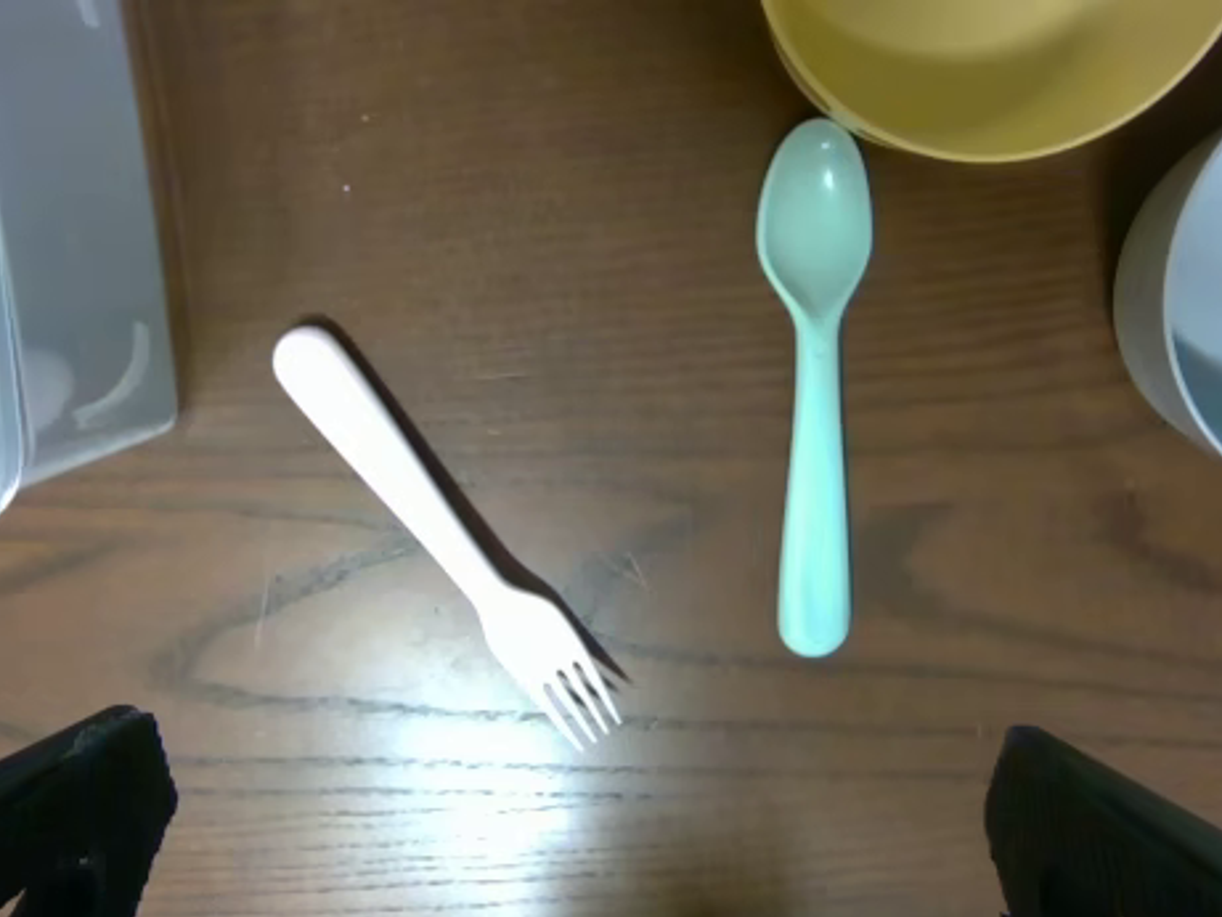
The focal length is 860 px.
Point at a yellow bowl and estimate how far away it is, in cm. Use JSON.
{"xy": [976, 80], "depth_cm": 24.3}
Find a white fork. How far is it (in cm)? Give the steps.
Location: (534, 640)
Opposite edges: (282, 337), (609, 731)
Apparent size = sqrt((609 - 282)^2 + (731 - 337)^2) = 512 px
True size: about 16.5 cm
Depth = focal length * true size / apparent size = 860 * 16.5 / 512 = 27.7 cm
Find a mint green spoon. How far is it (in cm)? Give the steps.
Location: (817, 208)
Opposite edges: (815, 120), (815, 655)
Apparent size = 655 - 120 = 535 px
True size: about 16.1 cm
Depth = focal length * true size / apparent size = 860 * 16.1 / 535 = 25.9 cm
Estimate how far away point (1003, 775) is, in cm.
9.3
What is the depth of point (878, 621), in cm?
27.5
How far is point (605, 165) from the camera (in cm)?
25.7
